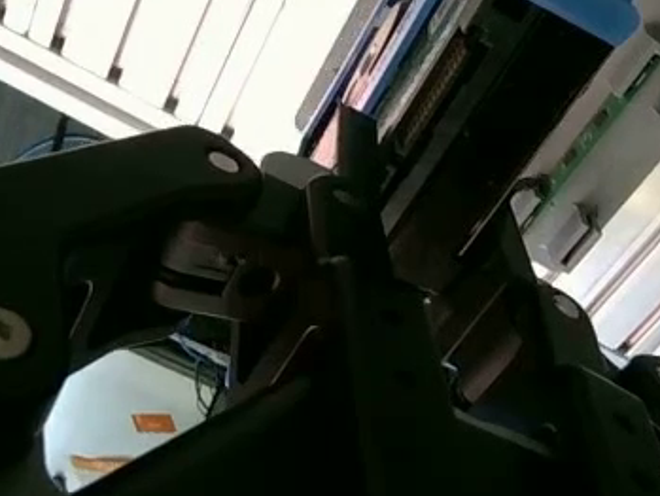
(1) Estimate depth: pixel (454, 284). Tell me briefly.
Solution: From the viewpoint of this photo, pixel (454, 284) is 0.142 m away.
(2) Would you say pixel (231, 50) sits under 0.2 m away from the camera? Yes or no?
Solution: No.
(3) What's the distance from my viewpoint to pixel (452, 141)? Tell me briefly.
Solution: Looking through the camera, pixel (452, 141) is about 0.139 m away.
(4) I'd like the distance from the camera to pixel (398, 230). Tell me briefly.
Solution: Pixel (398, 230) appears at a camera distance of 0.145 m.
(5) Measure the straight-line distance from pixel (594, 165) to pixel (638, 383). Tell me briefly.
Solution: From pixel (594, 165) to pixel (638, 383) it is 0.365 m.
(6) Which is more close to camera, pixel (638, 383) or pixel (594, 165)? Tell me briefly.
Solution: Comparing how far pixel (638, 383) and pixel (594, 165) are from the camera, the nearer is pixel (638, 383).
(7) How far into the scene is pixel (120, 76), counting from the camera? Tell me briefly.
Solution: The distance between the lens and pixel (120, 76) is 0.485 m.
